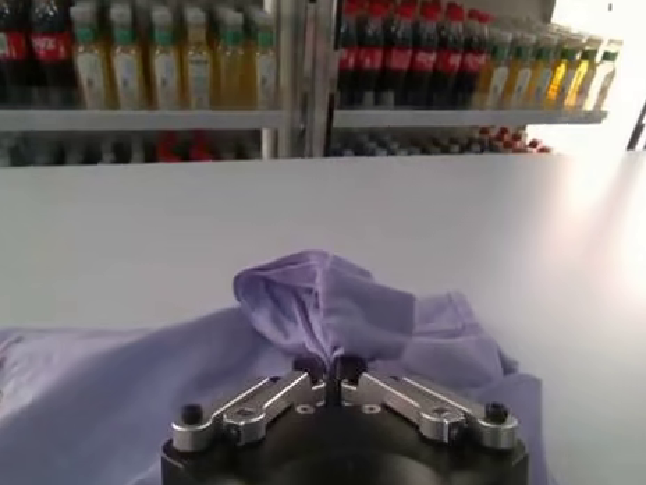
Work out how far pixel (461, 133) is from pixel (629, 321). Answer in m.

1.230 m

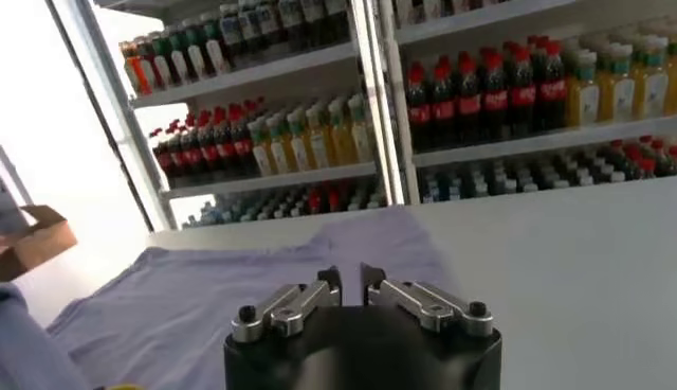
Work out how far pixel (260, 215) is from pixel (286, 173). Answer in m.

0.216 m

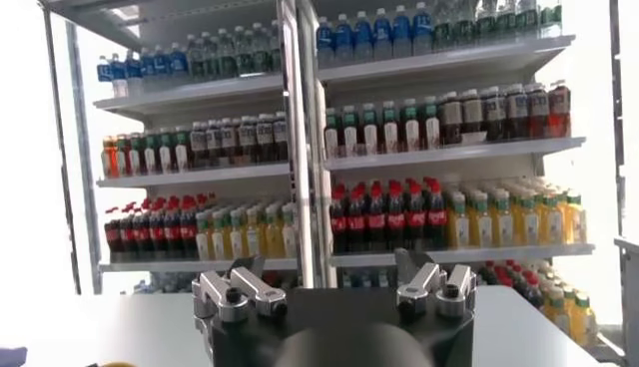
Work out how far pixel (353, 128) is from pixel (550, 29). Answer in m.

0.759 m

